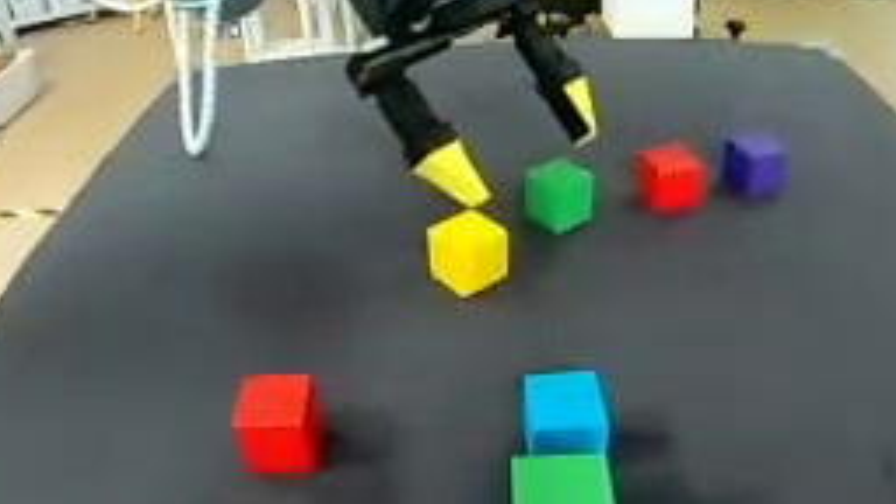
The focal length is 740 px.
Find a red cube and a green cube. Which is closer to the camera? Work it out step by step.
Red cube: at (274, 421), depth ~ 28.8 cm
Green cube: at (561, 491), depth ~ 21.9 cm
Comparison: 21.9 < 28.8
Answer: green cube
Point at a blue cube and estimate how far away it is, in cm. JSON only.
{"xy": [568, 421], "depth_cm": 28.0}
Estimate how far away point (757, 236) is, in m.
0.42
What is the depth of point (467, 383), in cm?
34.4
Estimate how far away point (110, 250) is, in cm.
45.3
